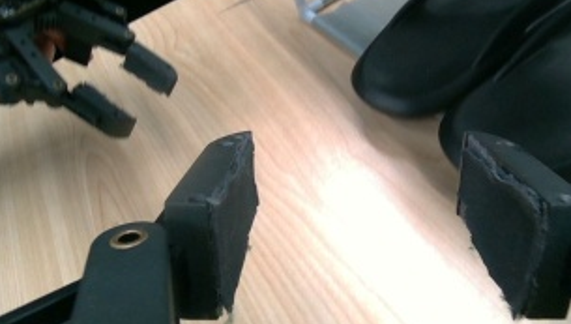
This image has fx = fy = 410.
**Question:** Calculate the distance from the spot at pixel (47, 220) to the spot at pixel (141, 291). Give it in centimeters. Leave out the unit.
**Answer:** 33.8

**Question:** Find the real distance, not the image one, between the spot at pixel (474, 88) and the spot at pixel (433, 73). Give it in centimeters. Leave out the unit.
**Answer:** 3.1

**Question:** Need the closer of the spot at pixel (321, 225) and the spot at pixel (367, 308) to the camera.
**Answer:** spot at pixel (367, 308)

